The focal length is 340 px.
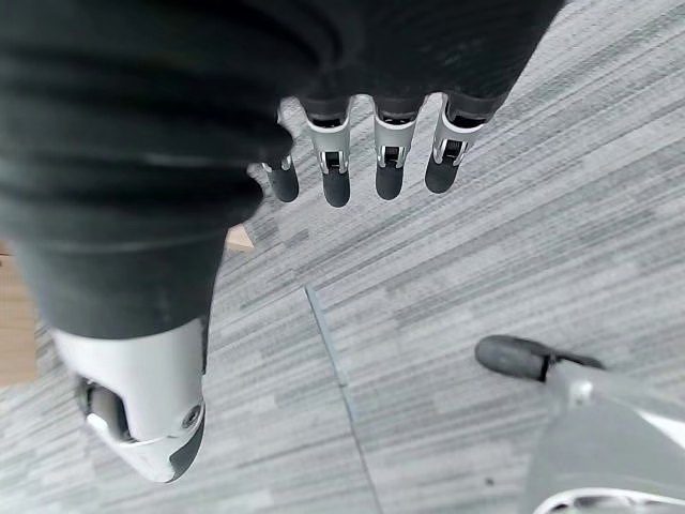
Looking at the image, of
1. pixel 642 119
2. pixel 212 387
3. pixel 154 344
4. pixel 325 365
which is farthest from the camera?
pixel 212 387

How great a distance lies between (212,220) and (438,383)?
1.888ft

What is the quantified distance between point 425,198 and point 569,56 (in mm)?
278

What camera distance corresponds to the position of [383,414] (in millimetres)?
596

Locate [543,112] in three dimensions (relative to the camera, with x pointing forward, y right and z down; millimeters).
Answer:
(502, 321, -237)

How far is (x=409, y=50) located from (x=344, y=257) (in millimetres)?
564

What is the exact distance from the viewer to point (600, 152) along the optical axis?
1.546ft

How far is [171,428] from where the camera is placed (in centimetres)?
9.0

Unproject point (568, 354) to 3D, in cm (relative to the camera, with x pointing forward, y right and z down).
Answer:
(48.1, 34.4, 11.6)

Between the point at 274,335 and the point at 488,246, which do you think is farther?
the point at 274,335

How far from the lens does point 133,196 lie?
44 mm

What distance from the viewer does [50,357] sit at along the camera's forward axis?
1.082 metres

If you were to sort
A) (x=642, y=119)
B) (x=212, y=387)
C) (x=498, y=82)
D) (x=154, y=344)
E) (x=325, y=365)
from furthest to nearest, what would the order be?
(x=212, y=387) → (x=325, y=365) → (x=642, y=119) → (x=498, y=82) → (x=154, y=344)

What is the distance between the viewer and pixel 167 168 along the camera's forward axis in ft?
0.154

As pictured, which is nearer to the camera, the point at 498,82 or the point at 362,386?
the point at 498,82

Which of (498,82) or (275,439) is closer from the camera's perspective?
(498,82)

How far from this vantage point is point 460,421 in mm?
544

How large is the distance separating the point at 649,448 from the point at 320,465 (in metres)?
0.573

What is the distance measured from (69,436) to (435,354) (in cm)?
113.6

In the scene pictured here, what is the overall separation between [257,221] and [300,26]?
692 mm

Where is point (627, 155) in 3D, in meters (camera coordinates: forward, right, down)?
(0.460, 0.412, -0.160)

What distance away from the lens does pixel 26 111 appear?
3.6 cm

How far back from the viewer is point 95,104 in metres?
0.038
